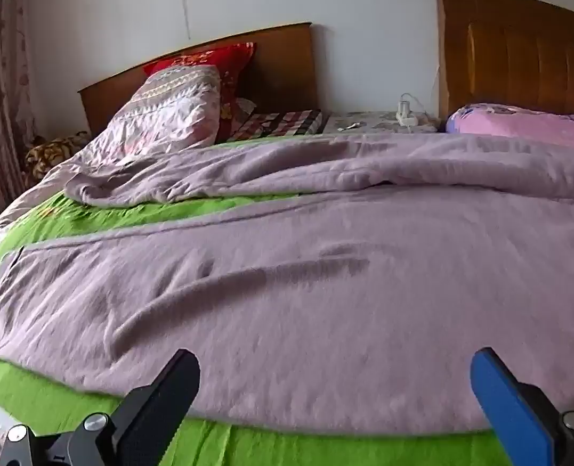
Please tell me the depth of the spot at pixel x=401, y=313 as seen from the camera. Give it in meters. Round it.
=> 0.18 m.
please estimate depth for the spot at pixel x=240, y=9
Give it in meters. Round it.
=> 1.39 m.
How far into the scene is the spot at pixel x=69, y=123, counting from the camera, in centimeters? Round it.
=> 184 cm.
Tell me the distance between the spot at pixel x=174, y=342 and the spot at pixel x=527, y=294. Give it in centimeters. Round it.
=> 23 cm.
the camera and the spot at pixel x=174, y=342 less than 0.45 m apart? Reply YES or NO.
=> YES.
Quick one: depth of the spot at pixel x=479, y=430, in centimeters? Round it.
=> 11 cm.
